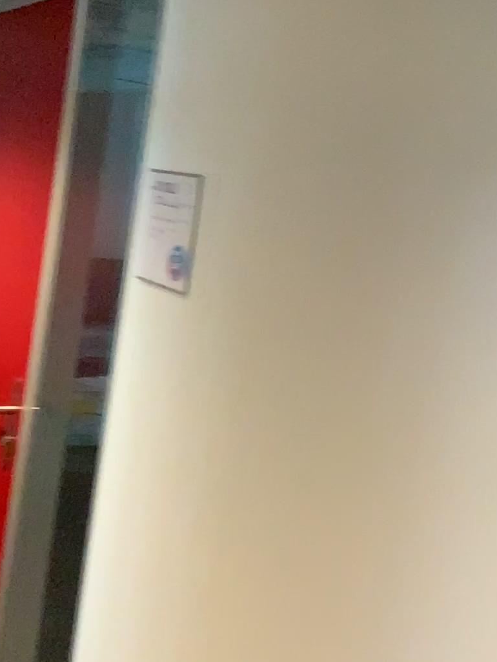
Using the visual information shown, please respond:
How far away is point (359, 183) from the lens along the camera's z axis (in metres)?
1.34

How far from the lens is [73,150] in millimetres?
2428

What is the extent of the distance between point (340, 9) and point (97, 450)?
1024 mm

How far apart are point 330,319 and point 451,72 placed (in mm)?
366

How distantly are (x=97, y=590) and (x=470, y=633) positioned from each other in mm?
1016

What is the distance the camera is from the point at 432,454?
3.92ft

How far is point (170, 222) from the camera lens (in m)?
1.81

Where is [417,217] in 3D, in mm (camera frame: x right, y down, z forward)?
(204, -136, 1235)

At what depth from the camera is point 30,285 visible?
2.46 meters

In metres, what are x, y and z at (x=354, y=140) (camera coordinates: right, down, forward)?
(0.14, -0.25, 1.35)

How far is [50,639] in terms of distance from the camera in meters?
2.48

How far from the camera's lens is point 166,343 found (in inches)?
71.1

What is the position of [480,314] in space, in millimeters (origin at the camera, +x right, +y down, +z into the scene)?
(259, -19, 1154)

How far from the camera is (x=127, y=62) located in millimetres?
2314

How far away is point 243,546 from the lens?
154cm
